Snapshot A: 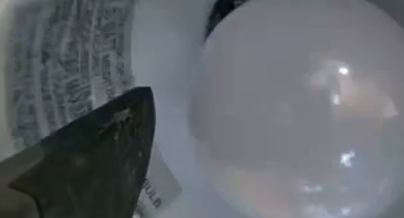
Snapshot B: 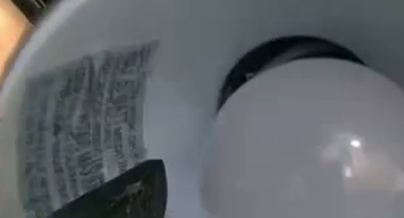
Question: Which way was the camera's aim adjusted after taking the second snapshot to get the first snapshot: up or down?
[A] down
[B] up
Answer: [A] down

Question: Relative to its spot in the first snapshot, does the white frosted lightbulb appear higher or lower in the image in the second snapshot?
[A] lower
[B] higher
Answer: [A] lower

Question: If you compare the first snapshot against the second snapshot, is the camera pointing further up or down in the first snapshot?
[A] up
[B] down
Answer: [B] down

